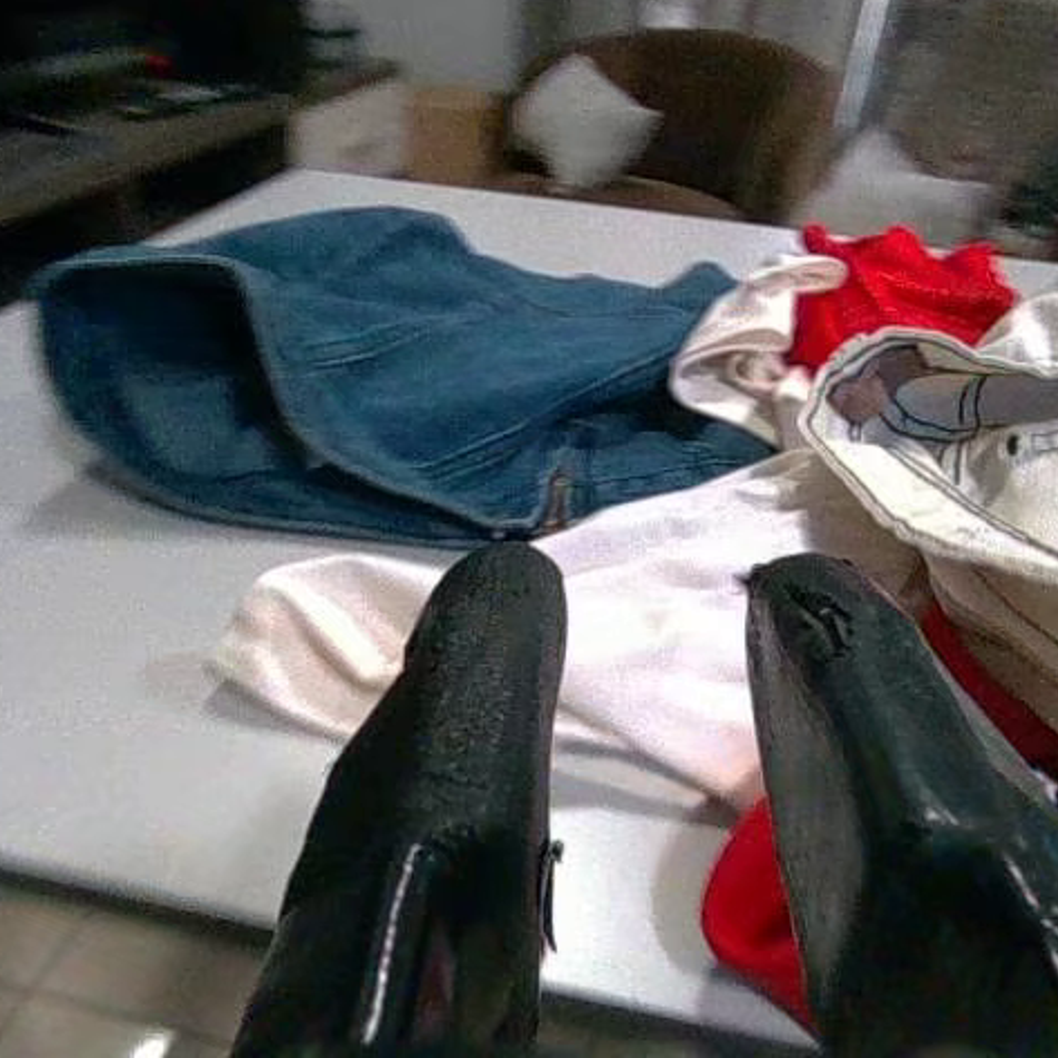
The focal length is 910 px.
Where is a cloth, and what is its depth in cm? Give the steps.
Pixel: (343, 374)
Opposite edges: (77, 422), (680, 340)
Apparent span = sqrt((680 - 77)**2 + (422 - 340)**2) = 609 px
Actual span ~ 26.7 cm
Depth = focal length * actual span / apparent span = 910 * 26.7 / 609 = 39.9 cm
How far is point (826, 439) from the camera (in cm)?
28.6
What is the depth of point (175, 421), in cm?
36.6
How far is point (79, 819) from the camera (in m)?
0.258
